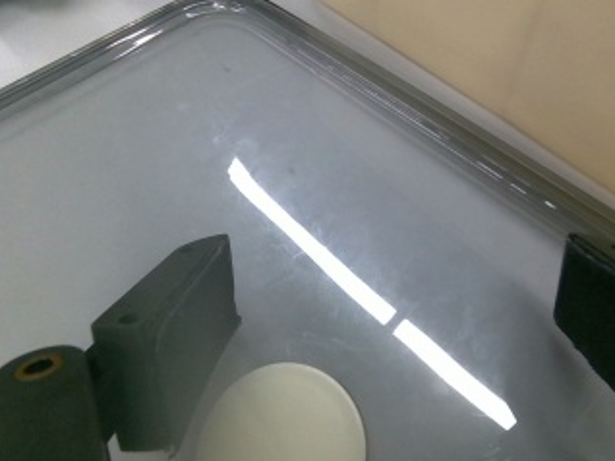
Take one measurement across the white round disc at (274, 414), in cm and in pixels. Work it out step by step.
Real size ≈ 3.4 cm
Edge pixels: (209, 414), (358, 414)
Size in the image = 358 − 209 = 149 px
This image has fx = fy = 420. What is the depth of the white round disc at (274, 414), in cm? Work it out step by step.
Depth = focal length × real size ÷ size in the image = 420 × 3.4 ÷ 149 = 9.6 cm
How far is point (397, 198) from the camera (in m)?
0.124
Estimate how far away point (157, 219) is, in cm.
12.1
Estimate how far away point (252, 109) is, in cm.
14.3
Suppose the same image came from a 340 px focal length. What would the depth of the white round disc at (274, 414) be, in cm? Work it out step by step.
Depth = focal length × real size ÷ size in the image = 340 × 3.4 ÷ 149 = 7.8 cm
